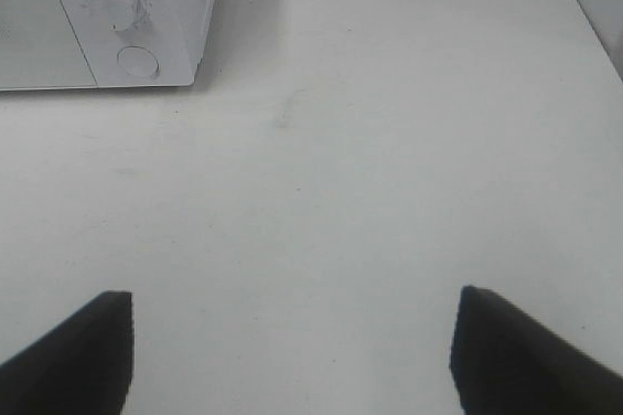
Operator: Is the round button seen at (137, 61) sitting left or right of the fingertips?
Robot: left
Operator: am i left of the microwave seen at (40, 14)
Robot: no
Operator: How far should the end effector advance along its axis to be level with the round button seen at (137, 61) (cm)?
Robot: 40.4 cm
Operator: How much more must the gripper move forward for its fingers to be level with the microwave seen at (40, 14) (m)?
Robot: 0.386 m
